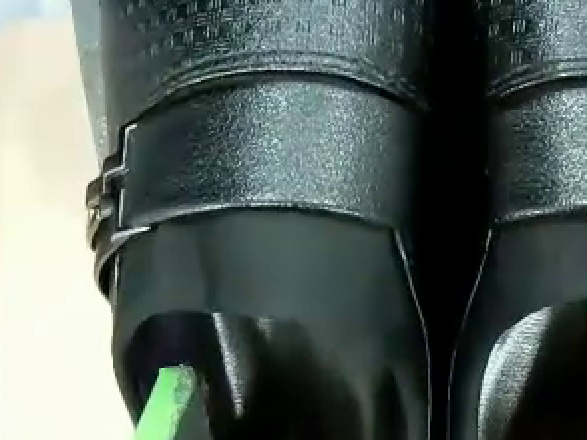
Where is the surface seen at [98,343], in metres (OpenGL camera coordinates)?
(-0.092, -0.057, -0.326)

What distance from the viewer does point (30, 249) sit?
326 mm

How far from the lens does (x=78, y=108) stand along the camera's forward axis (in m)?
0.32

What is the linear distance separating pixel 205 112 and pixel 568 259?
6.5 cm

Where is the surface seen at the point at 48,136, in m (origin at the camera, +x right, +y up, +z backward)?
(-0.114, 0.037, -0.319)

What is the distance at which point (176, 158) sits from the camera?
0.398ft

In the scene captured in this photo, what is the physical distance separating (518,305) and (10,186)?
275 millimetres

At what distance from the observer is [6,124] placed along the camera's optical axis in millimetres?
322

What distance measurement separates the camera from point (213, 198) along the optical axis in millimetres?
116

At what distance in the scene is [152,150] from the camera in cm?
12.6

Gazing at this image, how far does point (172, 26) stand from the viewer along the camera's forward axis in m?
0.14

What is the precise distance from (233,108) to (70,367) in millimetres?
248

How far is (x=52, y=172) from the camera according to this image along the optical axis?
0.32m

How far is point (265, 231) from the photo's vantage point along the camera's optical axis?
11.3 cm

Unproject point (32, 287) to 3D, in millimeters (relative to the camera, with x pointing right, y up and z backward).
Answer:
(-125, -33, -329)

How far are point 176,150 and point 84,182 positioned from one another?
0.21 meters
